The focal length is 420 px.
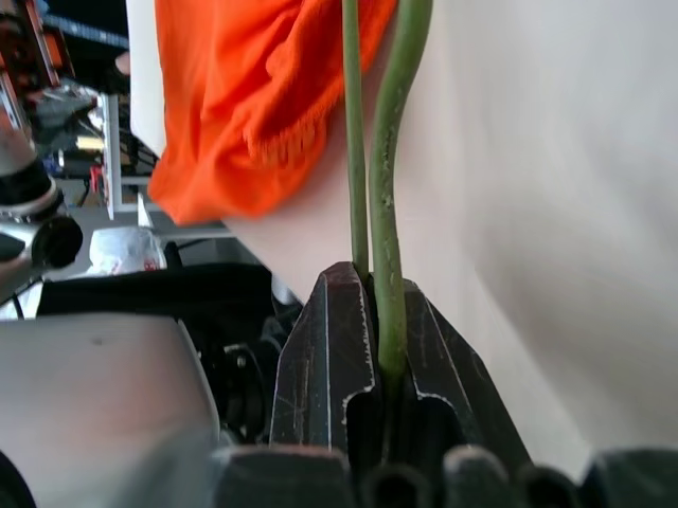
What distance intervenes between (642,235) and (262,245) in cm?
19.3

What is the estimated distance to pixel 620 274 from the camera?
3.58 inches

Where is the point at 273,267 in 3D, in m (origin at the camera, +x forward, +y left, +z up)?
(0.237, 0.034, -0.008)

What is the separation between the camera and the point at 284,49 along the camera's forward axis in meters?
0.16

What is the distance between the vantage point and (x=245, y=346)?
14.17 inches

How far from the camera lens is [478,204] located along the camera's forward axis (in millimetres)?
120

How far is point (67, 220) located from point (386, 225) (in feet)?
1.58

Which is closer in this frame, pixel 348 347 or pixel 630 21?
pixel 348 347

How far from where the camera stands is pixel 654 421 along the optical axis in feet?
0.29

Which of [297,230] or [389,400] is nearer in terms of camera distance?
[389,400]

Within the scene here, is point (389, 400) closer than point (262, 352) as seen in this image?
Yes

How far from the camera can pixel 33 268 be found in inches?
16.60

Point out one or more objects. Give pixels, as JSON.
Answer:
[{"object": "thin grey-green wire hanger", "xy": [388, 233]}]

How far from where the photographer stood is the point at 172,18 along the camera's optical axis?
0.32 meters

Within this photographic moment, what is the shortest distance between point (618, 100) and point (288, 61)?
4.20 inches

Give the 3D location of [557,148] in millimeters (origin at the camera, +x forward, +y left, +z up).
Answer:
(100, -54, 25)

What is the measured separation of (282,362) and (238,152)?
0.15m

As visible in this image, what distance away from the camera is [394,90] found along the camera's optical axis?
0.07 meters
